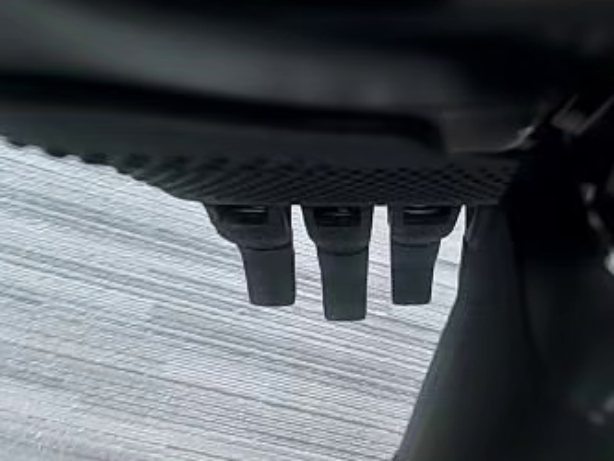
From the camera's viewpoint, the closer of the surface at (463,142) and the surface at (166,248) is the surface at (463,142).
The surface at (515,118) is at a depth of 62 millimetres.
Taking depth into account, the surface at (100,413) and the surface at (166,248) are 195 millimetres apart.
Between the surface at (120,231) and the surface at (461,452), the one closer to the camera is the surface at (461,452).
